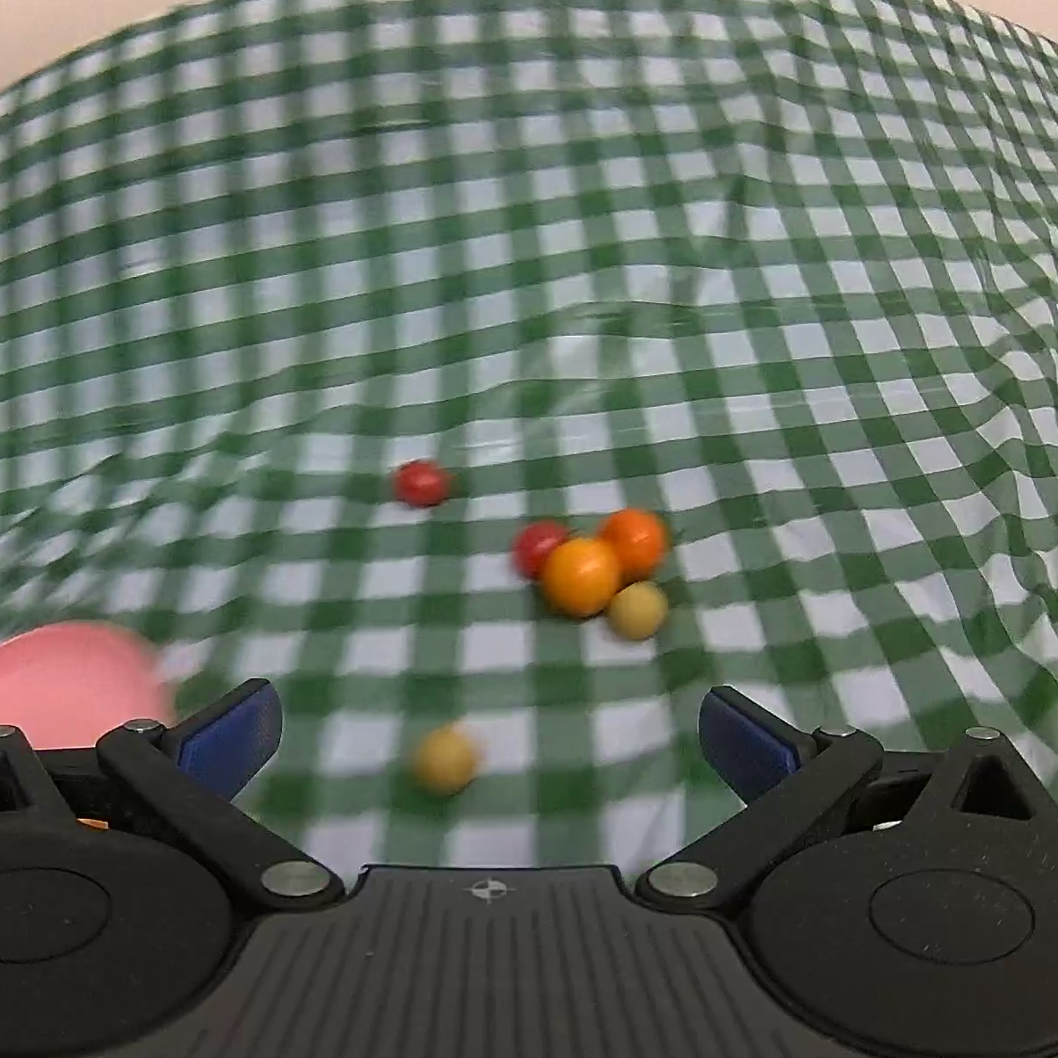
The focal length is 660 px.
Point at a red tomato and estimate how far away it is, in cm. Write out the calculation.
Location: (539, 538)
Edges: (516, 569), (553, 521)
Size in the image = sqrt((553 - 516)**2 + (569 - 521)**2) = 61 px
Actual size ~ 3.4 cm
Depth = focal length * actual size / size in the image = 660 * 3.4 / 61 = 36.8 cm
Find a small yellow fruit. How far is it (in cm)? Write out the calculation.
Location: (637, 610)
Edges: (616, 632), (659, 589)
Size in the image = sqrt((659 - 616)**2 + (632 - 589)**2) = 61 px
Actual size ~ 3.0 cm
Depth = focal length * actual size / size in the image = 660 * 3.0 / 61 = 32.5 cm
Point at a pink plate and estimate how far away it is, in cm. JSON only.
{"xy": [66, 684], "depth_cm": 31.1}
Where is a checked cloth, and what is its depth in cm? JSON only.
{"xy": [828, 268], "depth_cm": 45.2}
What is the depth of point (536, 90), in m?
0.484
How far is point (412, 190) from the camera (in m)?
0.505
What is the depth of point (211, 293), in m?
0.512
